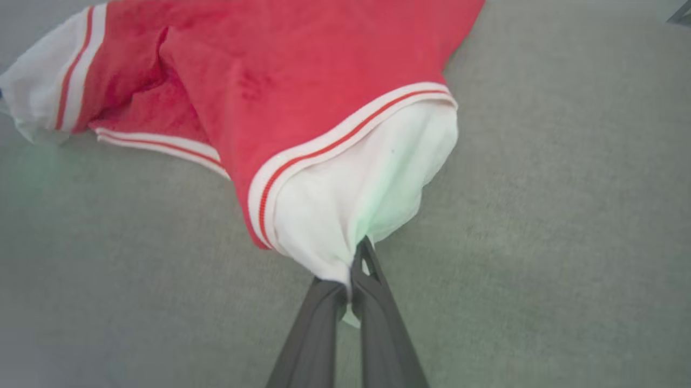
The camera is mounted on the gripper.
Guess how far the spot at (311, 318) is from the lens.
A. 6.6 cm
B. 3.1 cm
A.

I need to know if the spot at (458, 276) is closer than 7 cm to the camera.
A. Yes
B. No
B.

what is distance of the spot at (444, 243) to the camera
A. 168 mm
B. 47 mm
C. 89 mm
A.

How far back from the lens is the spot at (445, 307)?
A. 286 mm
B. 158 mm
B.

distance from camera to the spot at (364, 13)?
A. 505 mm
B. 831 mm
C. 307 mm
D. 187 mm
D.

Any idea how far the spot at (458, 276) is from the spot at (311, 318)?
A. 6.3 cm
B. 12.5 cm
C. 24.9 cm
B.

